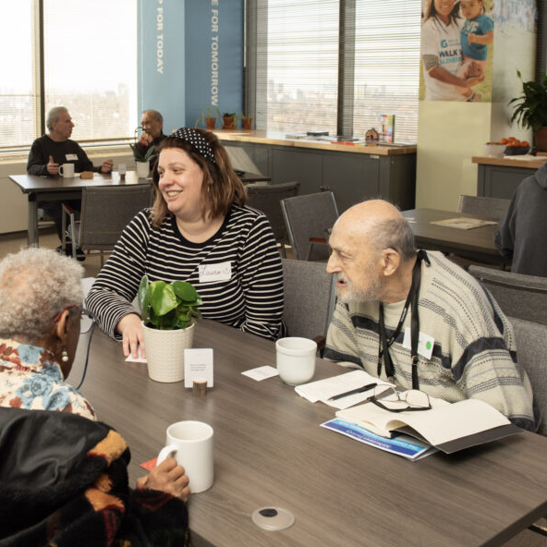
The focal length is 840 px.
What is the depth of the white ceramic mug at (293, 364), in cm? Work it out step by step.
Edge pixels: (295, 336), (295, 386)
Physical size ≈ 12.3 cm
Size in pixels = 386 − 336 = 50 px
Depth = focal length × physical size / size in pixels = 840 × 12.3 / 50 = 206.6 cm
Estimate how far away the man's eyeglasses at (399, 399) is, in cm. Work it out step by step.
Edge pixels: (367, 398), (431, 402)
Physical size ≈ 14.1 cm
Size in pixels = √((431 − 367)² + (402 − 398)²) = 64 px
Depth = focal length × physical size / size in pixels = 840 × 14.1 / 64 = 185.1 cm
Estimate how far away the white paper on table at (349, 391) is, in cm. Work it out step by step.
Edge pixels: (294, 391), (395, 386)
Physical size ≈ 24.3 cm
Size in pixels = √((395 − 294)² + (391 − 386)²) = 101 px
Depth = focal length × physical size / size in pixels = 840 × 24.3 / 101 = 202.1 cm
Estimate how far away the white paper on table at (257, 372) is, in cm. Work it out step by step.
Edge pixels: (245, 376), (276, 368)
Physical size ≈ 8.4 cm
Size in pixels = √((276 − 245)² + (376 − 368)²) = 32 px
Depth = focal length × physical size / size in pixels = 840 × 8.4 / 32 = 220.5 cm
